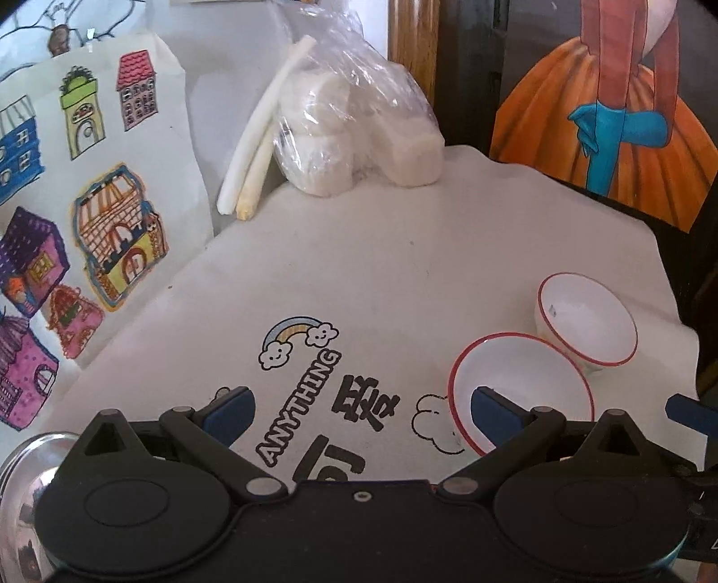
Query: Which object, the surface at (x=273, y=185) or the surface at (x=352, y=265), has more distance to the camera?
Result: surface at (x=273, y=185)
Query: depth from camera for the surface at (x=245, y=256)
Answer in inches. Number only.
Result: 11.4
Query: How far is the surface at (x=595, y=176) from me, looking through this camera, in inches? Number only.
Result: 23.1
Query: Is the separation between the surface at (x=170, y=309) and the camera under 6 in? (Y/N)
Result: N
Query: Estimate the depth separation of the surface at (x=530, y=76) relative to the surface at (x=87, y=353). Answer in inches. Number only.
Result: 11.8
Query: Length of the straight line joining the surface at (x=170, y=309) and the surface at (x=245, y=256), in inches? Number only.
Result: 3.3
Query: Measure how far the surface at (x=595, y=176) and the surface at (x=273, y=185) are from each other. Answer in inches. Number only.
Result: 27.5
